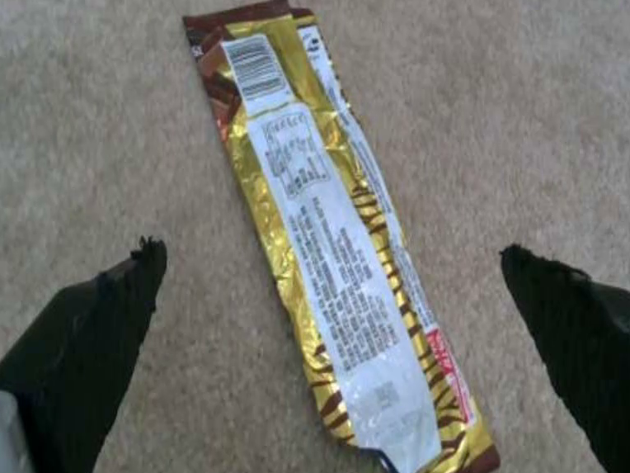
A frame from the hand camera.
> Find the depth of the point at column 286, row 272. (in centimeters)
Looks like 16.5 centimetres.
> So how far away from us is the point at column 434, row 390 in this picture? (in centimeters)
The depth is 16.1 centimetres.
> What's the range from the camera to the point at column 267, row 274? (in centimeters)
That's 17.2 centimetres.
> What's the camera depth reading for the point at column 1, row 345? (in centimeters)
Close to 12.9 centimetres.
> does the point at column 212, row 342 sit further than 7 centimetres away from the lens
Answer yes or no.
Yes.
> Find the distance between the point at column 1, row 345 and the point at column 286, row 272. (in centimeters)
Just about 10.1 centimetres.
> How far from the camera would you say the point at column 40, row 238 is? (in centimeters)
The depth is 14.6 centimetres.
